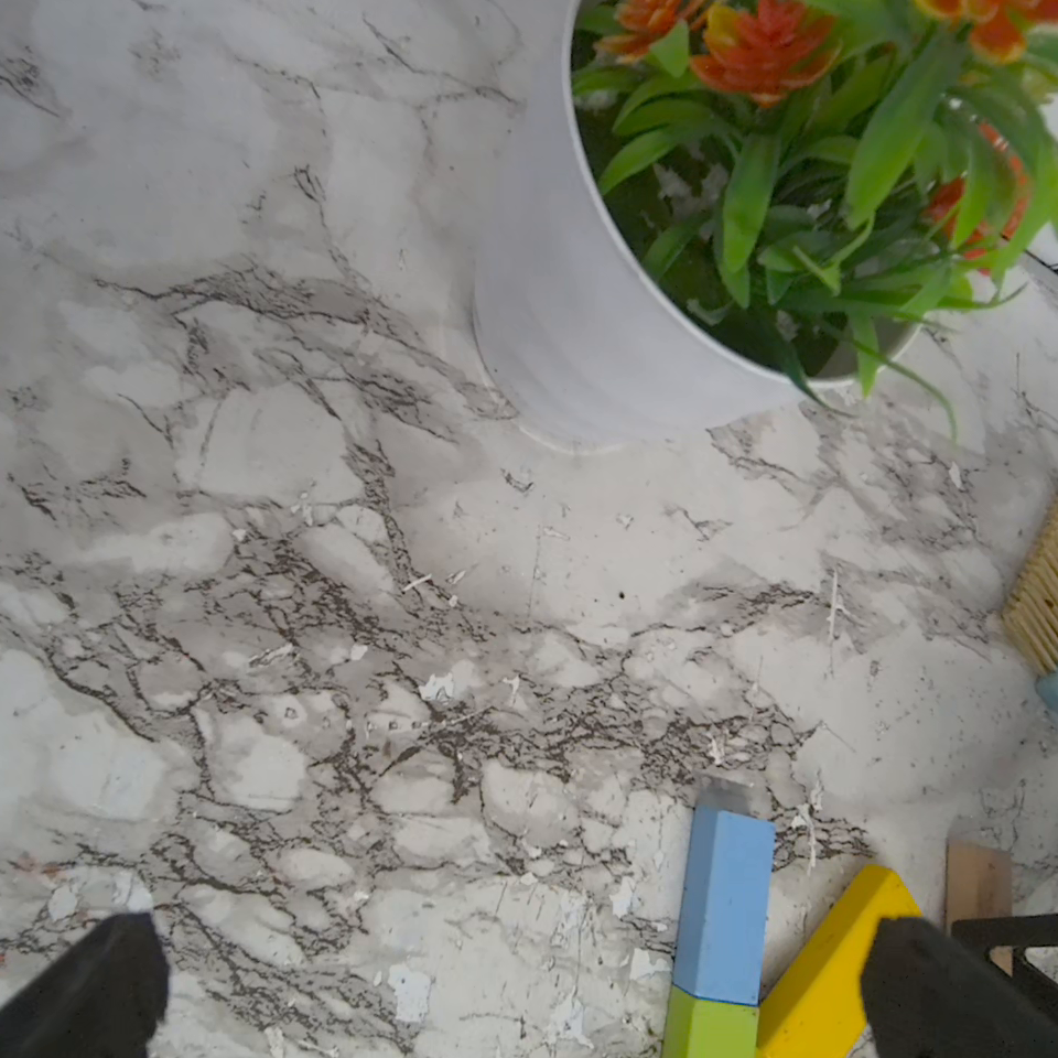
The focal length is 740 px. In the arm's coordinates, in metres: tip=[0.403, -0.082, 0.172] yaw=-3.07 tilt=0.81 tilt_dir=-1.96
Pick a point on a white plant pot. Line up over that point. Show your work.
White plant pot: at (586, 310)
Where the gripper would land: (298, 810)
Offset right in the image ≈ 0.050 m
Offset up in the image ≈ 0.126 m
Image right, in the arm's axes = (cos(yaw), sin(yaw)) = (cos(-3.07), sin(-3.07)) = (-0.997, -0.072)
Image up, in the arm's axes = (-sin(yaw), cos(yaw)) = (0.072, -0.997)
Move = offset right × image right + offset up × image up = 0.050 × (-0.997, -0.072) + 0.126 × (0.072, -0.997) = (-0.041, -0.129) m
New position = tip + move = (0.403, -0.082) + (-0.041, -0.129) = (0.362, -0.211) m
Length of the move = √((-0.041)² + (-0.129)²) = 0.135 m
Already lined up (within 0.02 m)? 0.135 ≥ 0.02, so no
